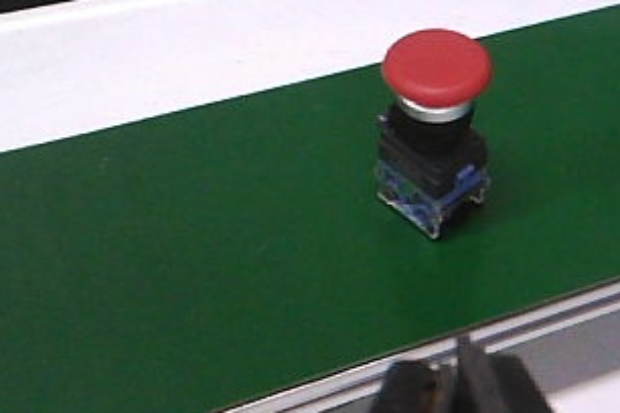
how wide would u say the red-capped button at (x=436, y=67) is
1.4 in
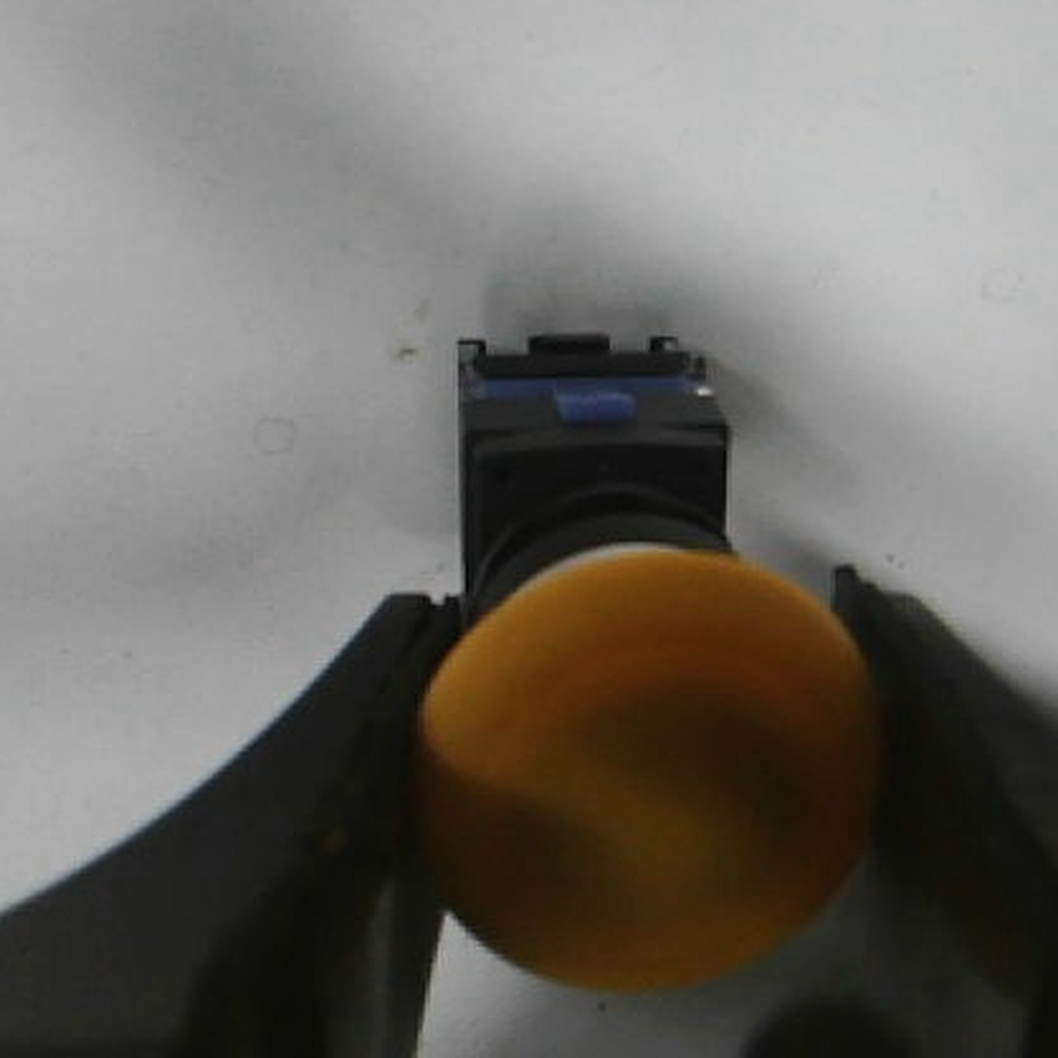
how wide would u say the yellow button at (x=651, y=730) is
1.4 in
